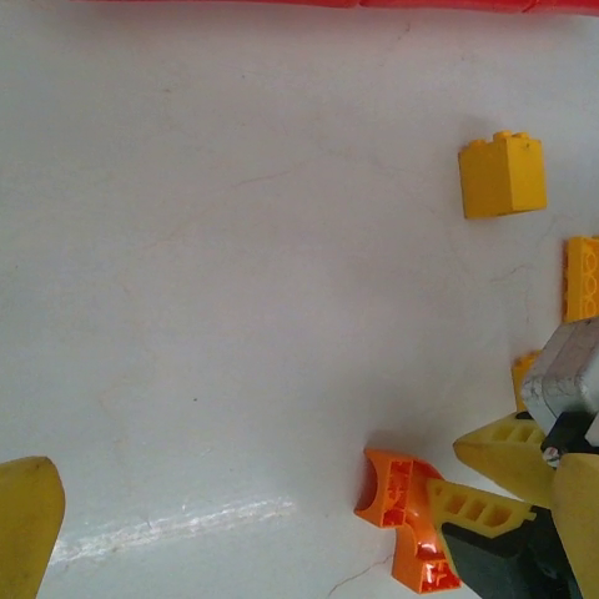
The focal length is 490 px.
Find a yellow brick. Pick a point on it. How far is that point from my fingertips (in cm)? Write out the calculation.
Where the fingertips would meet: pixel (305, 481), depth ~ 9.4 cm
Yellow brick: pixel (503, 181), depth ~ 26.0 cm
Ahead = object depth - fingertip depth = 26.0 - 9.4 = 16.6 cm
Right of the fingertips ~ 10.8 cm
Down from the fingertips ~ -9.7 cm
Straight-line distance = sqrt(ahead**2 + right**2 + down**2) = sqrt(16.6**2 + 10.8**2 + (-9.7)**2) = 22.1 cm
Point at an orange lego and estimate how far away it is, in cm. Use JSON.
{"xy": [394, 499], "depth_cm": 22.6}
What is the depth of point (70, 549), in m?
0.170
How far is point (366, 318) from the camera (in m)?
0.242
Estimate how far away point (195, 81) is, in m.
0.196
